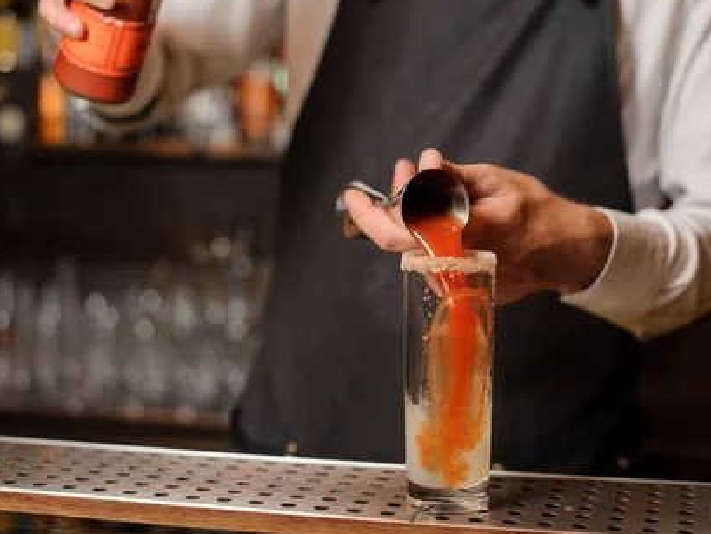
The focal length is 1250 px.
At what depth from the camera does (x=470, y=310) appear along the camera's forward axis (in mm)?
976

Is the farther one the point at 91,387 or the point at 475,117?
the point at 91,387

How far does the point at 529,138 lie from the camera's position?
5.12ft

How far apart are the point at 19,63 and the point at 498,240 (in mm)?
2407

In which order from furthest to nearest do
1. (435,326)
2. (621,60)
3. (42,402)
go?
(42,402) > (621,60) > (435,326)

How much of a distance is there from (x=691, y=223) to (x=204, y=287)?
7.15 ft

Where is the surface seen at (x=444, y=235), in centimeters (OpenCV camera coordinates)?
(7, -3, 100)

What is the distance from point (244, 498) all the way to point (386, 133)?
69 centimetres

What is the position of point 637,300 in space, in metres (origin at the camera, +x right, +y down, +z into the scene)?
(0.30, 0.04, 1.34)

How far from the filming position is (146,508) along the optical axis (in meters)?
1.00

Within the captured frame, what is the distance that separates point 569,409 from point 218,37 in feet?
2.27

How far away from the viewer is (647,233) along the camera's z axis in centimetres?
128

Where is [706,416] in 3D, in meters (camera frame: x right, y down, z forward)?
(0.87, 0.37, 3.08)

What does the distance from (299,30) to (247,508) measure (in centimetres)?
87

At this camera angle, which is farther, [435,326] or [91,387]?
[91,387]

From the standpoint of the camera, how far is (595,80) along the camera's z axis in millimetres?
1545

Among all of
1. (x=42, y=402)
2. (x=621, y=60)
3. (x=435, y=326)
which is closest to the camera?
(x=435, y=326)

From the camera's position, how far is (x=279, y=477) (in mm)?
1111

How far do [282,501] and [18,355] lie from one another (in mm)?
2317

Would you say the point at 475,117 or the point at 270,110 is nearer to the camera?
the point at 475,117

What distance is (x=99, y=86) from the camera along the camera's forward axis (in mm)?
1193

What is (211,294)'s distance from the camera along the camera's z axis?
134 inches

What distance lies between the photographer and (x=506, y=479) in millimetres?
1138
